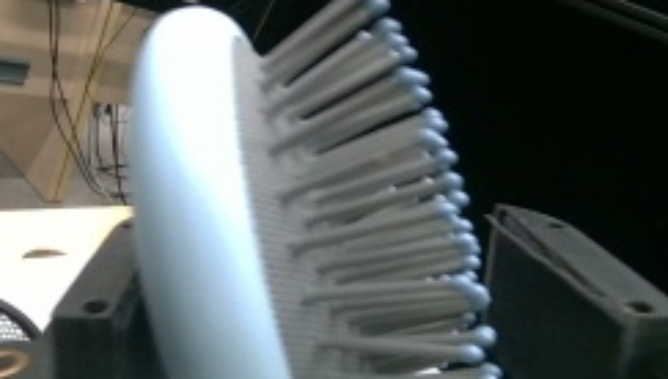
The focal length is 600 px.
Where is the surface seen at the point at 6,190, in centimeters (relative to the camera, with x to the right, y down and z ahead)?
(-91.9, 0.2, 158.9)

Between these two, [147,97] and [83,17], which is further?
[83,17]

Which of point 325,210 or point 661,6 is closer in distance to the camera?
point 325,210

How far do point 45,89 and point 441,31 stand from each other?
0.977 metres

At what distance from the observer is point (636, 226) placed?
3.571 ft

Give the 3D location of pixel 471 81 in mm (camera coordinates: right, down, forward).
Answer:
(279, -223, 1279)

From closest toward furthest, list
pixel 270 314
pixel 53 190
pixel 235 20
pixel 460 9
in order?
pixel 270 314 < pixel 460 9 < pixel 235 20 < pixel 53 190

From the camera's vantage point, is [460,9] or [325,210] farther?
[460,9]

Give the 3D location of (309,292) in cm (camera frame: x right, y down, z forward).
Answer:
(-0.4, 1.4, 8.3)

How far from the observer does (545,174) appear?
3.883ft

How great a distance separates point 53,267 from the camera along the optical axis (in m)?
0.425

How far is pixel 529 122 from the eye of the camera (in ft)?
3.941

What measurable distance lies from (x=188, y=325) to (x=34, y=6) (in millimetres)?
1497

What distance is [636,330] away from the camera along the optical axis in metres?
0.083

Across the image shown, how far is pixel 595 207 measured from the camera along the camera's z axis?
1.129 meters

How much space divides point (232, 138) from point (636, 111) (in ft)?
3.729

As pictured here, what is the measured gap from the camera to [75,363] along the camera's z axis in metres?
0.075

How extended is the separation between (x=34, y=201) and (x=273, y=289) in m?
1.741

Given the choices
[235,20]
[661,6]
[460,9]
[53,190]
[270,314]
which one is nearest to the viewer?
[270,314]

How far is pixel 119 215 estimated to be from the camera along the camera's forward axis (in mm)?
577

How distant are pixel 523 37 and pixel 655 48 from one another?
23.0 centimetres

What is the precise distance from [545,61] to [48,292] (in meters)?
1.029

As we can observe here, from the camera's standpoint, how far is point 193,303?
0.074 metres
